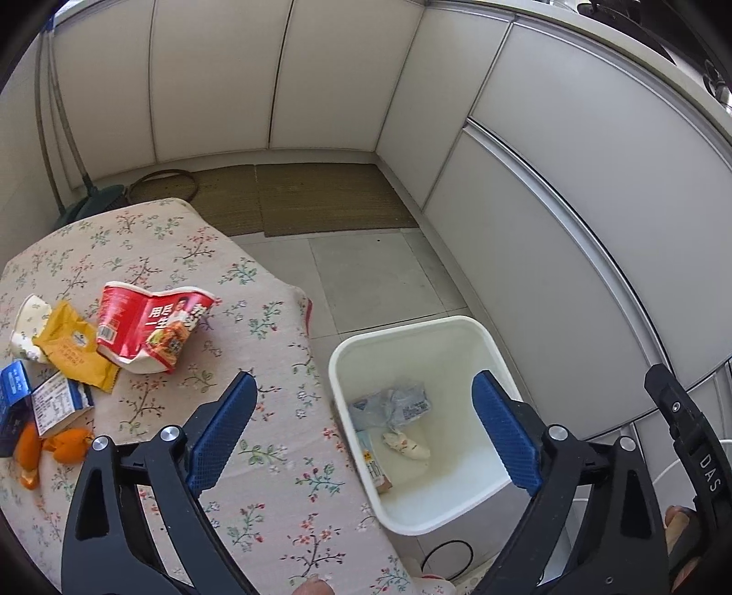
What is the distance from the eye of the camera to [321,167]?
0.976 metres

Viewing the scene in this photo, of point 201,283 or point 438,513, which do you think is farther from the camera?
point 201,283

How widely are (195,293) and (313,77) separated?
2.639 ft

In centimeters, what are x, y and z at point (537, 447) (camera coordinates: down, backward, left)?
(4.3, -6.2, -4.9)

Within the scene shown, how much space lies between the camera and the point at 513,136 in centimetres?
46.1

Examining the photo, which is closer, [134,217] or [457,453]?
[134,217]

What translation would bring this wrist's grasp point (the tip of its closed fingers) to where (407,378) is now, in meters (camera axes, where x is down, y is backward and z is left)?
(0.093, -0.312, -0.068)

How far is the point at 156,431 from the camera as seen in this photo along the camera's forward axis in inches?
7.58

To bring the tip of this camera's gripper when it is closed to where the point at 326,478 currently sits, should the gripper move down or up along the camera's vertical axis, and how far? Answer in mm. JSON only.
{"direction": "down", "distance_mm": 127}

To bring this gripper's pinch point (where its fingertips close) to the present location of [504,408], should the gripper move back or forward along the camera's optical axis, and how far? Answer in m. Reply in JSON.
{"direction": "back", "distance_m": 0.049}

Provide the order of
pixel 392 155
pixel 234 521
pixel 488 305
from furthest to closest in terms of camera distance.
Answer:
pixel 392 155
pixel 488 305
pixel 234 521

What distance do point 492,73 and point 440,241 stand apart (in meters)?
0.507

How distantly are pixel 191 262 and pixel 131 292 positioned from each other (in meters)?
0.106

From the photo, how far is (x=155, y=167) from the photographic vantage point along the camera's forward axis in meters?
0.693

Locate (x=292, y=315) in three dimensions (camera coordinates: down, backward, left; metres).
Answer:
(0.018, -0.313, 0.083)

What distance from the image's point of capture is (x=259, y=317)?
29.7cm

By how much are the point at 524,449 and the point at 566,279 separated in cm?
49.3

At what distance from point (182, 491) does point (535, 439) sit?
96 millimetres

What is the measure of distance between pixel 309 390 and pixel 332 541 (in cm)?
15.3

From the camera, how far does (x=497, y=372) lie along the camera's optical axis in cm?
34.2

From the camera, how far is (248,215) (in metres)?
0.749

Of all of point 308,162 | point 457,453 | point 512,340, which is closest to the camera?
point 457,453

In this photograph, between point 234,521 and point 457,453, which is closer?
point 234,521

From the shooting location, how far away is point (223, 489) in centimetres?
18.6

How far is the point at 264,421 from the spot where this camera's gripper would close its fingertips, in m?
0.162

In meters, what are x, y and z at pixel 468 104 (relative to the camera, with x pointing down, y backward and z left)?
(-0.478, -0.537, -0.252)

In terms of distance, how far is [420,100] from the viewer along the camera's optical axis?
68.9cm
